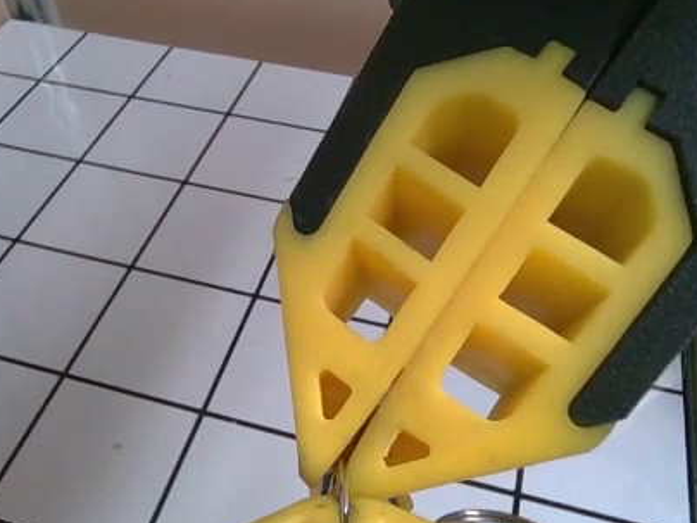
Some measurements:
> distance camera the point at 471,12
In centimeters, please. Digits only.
8.7
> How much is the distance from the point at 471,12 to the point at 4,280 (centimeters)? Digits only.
49.7
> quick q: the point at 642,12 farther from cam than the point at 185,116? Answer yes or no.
no
